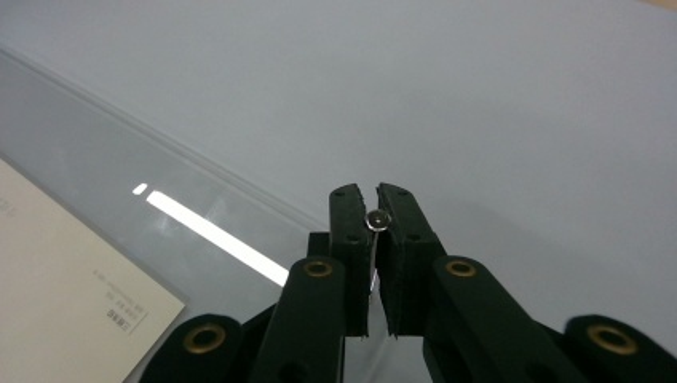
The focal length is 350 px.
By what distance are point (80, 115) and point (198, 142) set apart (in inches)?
2.72

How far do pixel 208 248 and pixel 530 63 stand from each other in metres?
0.20

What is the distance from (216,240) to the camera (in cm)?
14.8

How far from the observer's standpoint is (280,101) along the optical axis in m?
0.18

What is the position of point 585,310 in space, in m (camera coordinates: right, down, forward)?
(0.096, 0.046, 0.133)

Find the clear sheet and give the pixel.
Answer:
[120, 160]

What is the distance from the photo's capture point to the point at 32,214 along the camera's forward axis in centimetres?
15.4

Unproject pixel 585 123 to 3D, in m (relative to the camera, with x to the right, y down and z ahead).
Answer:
(0.126, -0.035, 0.175)

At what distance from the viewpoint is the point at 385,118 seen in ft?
0.58

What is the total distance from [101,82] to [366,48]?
15.1 cm

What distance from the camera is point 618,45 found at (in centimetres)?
20.2

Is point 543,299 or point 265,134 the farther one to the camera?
point 265,134

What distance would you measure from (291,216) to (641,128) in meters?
0.18

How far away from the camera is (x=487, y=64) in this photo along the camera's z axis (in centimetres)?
19.6

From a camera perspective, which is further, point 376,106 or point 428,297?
point 376,106

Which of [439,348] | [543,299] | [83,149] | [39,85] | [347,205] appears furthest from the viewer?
[39,85]

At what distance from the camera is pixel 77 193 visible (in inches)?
6.26

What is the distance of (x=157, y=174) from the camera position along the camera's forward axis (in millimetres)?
163

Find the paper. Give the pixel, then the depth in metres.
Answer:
(72, 280), 0.140 metres
